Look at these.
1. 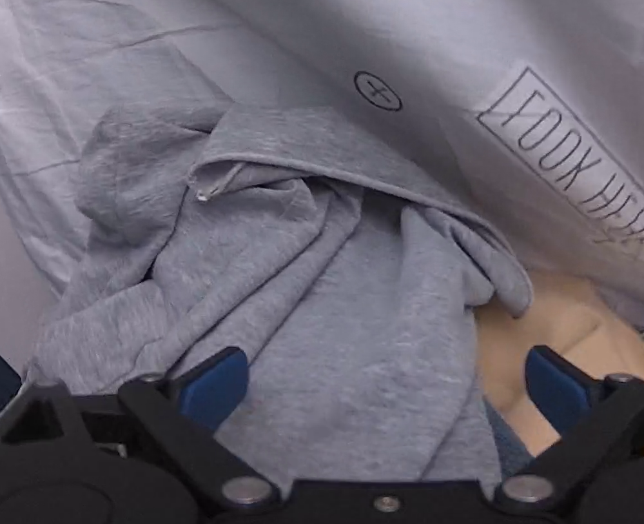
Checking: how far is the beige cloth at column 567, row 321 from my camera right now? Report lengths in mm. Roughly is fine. 235 millimeters
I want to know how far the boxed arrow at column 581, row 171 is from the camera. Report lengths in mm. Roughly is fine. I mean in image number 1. 211 millimeters
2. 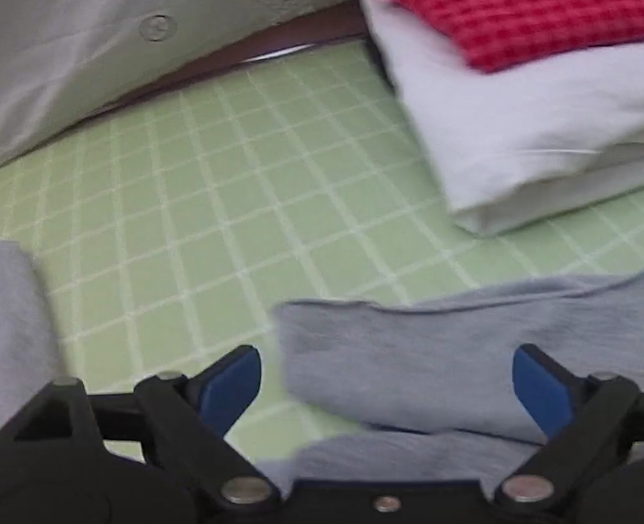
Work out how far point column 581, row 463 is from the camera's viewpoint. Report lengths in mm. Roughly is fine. 58 millimeters
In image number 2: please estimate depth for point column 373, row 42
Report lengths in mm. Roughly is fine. 456 millimeters
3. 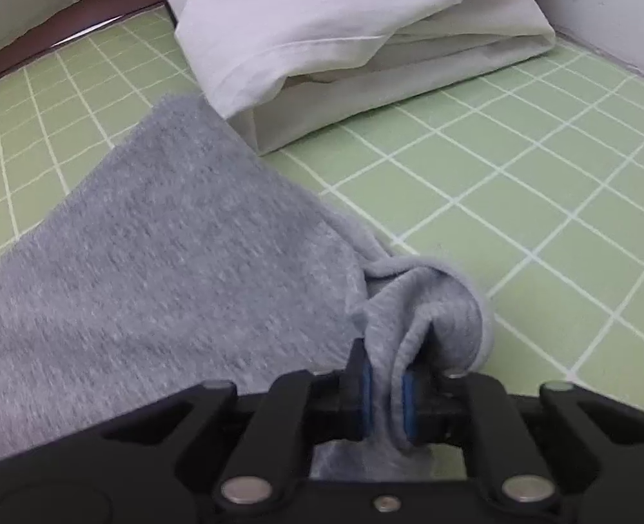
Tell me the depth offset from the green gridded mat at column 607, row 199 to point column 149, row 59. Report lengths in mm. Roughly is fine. 140 millimeters
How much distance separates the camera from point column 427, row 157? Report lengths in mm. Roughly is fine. 247 millimeters
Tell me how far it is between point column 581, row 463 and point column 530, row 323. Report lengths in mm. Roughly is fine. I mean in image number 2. 187 millimeters
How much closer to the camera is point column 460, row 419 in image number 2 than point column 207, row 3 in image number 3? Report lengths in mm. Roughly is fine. 59 millimeters
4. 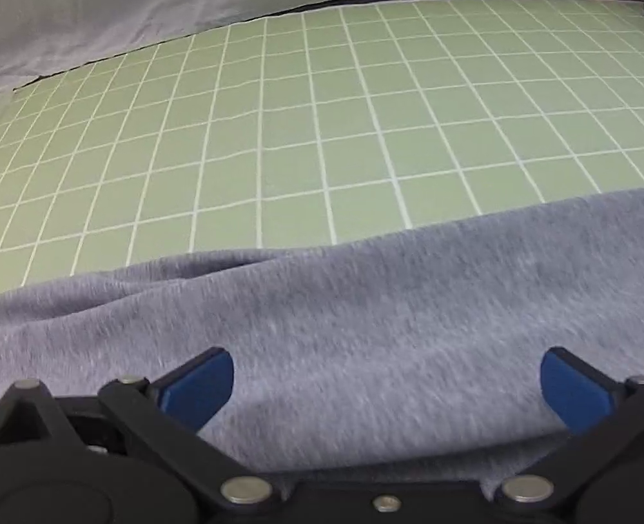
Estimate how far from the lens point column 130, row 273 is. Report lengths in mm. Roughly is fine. 231 millimeters
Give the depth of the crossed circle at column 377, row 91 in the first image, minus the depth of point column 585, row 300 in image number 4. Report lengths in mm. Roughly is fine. 42 millimeters
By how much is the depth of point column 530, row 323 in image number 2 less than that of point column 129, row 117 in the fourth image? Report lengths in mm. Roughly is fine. 123 millimeters
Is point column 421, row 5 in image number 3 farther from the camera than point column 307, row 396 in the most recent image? Yes
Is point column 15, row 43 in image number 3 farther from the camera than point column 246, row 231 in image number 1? Yes
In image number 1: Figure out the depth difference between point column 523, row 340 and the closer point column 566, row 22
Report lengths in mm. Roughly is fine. 47 millimeters
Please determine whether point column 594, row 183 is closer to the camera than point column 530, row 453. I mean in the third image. No
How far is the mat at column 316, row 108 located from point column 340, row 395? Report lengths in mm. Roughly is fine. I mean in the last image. 215 millimeters
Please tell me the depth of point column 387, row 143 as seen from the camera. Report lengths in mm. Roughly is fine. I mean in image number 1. 250 millimeters
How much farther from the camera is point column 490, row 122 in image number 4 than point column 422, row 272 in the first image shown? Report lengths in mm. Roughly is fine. 121 millimeters
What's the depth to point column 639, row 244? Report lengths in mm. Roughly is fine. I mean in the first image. 224 millimeters
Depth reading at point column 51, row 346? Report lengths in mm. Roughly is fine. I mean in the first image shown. 179 millimeters
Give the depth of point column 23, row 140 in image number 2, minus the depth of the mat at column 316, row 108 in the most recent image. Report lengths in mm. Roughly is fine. 101 millimeters
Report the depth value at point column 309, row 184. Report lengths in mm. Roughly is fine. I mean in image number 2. 340 millimeters
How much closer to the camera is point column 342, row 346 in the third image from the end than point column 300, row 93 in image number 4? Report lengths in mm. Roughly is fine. 97 millimeters
